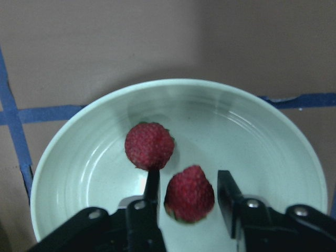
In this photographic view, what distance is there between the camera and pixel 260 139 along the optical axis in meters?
0.160

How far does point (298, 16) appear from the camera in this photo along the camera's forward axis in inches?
5.82

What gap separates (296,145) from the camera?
0.503 ft

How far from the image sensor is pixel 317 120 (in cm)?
16.9

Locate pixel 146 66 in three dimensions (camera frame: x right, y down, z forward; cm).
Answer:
(-1.6, -3.7, 15.6)

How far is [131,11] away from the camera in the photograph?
0.146 m

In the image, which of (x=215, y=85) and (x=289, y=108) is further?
(x=289, y=108)

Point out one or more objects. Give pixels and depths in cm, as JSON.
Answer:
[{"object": "pale green plate", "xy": [262, 136], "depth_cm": 15.8}]

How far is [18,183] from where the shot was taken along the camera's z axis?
183 mm

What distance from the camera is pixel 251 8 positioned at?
146mm

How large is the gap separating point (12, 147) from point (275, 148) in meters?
0.181

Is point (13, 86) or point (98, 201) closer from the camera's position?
point (13, 86)

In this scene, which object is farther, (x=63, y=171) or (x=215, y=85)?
(x=63, y=171)

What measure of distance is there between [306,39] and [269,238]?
0.126 meters

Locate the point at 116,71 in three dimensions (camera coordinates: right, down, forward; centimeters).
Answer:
(-3.6, -3.4, 15.7)

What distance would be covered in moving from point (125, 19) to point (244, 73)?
3.21 inches

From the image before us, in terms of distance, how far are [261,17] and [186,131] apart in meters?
0.083

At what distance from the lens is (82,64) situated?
15.5 centimetres
